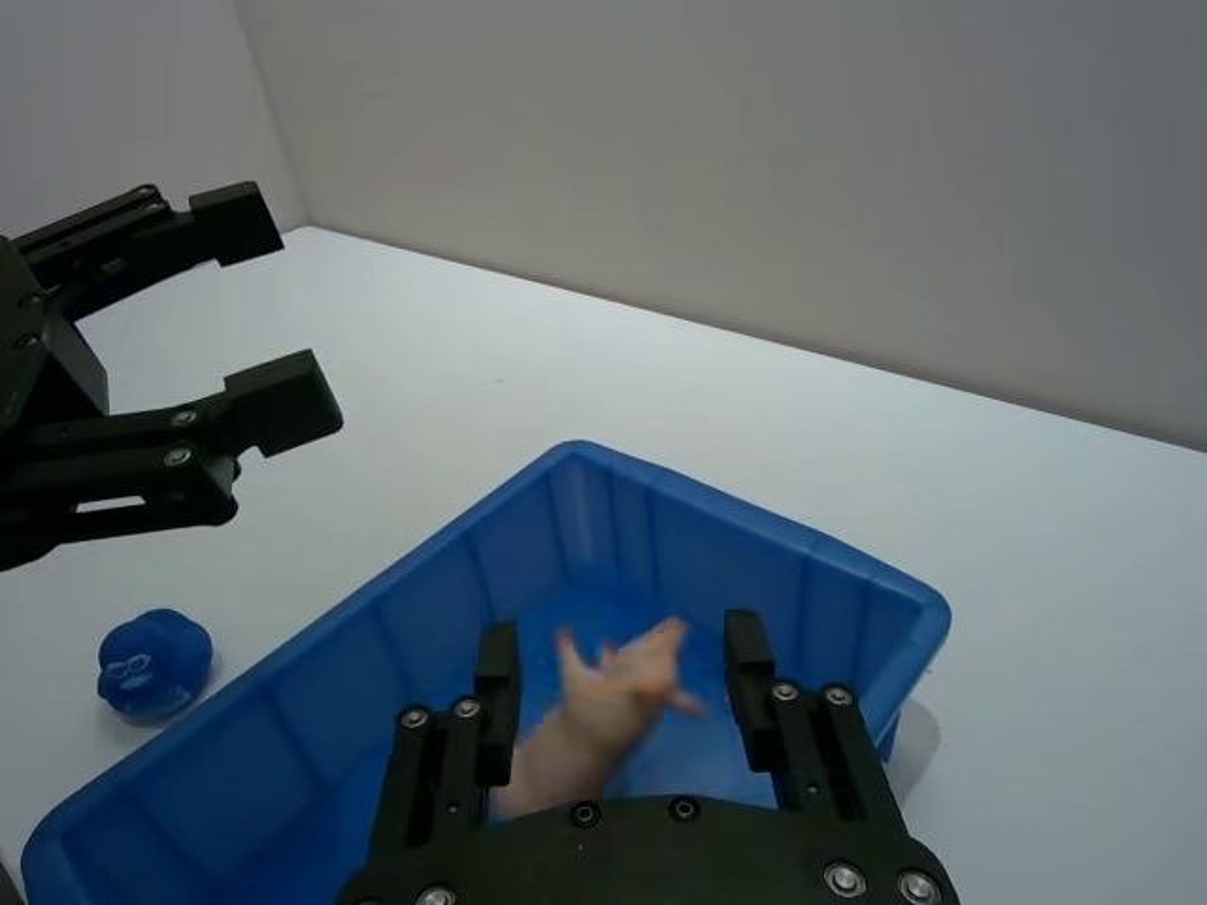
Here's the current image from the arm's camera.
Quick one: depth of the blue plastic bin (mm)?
266
